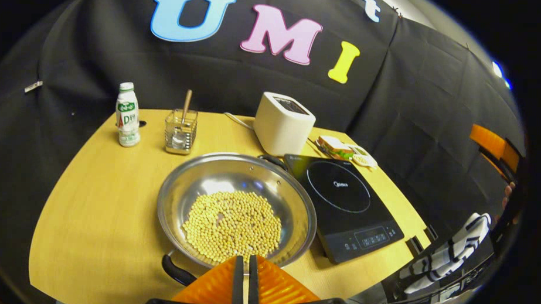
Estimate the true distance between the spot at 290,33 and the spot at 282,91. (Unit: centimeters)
34.8cm

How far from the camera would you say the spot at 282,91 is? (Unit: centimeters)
90.5cm

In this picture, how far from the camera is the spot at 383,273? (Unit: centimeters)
29.0cm

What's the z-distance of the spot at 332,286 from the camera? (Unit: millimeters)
246mm

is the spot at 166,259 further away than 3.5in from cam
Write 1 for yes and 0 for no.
1

